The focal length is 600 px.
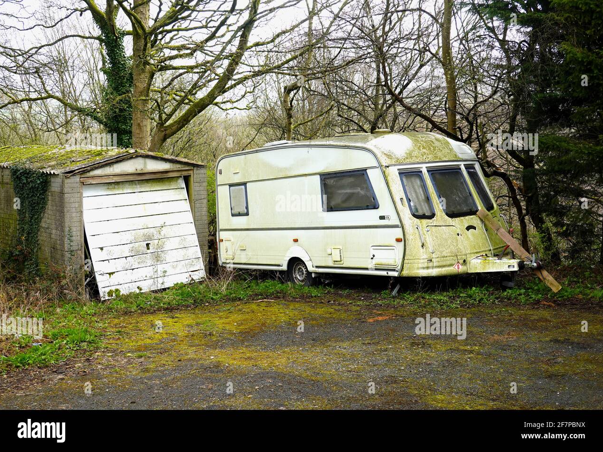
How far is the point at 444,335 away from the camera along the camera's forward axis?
7950 mm

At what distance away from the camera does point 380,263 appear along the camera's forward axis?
10430 millimetres

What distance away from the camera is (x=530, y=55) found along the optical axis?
1266cm

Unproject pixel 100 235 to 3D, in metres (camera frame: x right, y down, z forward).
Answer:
(-3.92, 0.18, 11.81)

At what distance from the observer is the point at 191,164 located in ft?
43.7

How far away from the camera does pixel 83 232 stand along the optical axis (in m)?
11.7

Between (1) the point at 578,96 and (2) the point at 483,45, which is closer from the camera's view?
(1) the point at 578,96

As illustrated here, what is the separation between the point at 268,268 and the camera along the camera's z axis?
1269 centimetres

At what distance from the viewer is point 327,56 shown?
1736 centimetres

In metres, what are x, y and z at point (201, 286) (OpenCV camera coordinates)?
(-1.97, 1.19, 11.96)

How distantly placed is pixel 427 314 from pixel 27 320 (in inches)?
235

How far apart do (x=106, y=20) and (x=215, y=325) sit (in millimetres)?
11381

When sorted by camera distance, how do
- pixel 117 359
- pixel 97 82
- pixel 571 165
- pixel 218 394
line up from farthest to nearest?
pixel 97 82, pixel 571 165, pixel 117 359, pixel 218 394

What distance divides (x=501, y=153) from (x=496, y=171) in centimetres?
296

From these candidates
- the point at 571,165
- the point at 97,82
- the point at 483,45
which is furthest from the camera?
the point at 97,82

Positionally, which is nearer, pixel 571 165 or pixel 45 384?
pixel 45 384

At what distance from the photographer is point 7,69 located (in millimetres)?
13208

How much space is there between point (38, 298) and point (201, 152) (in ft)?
49.3

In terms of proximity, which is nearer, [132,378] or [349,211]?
[132,378]

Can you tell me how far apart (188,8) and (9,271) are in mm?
7370

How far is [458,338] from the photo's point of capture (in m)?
7.77

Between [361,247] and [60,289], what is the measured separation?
18.4 feet
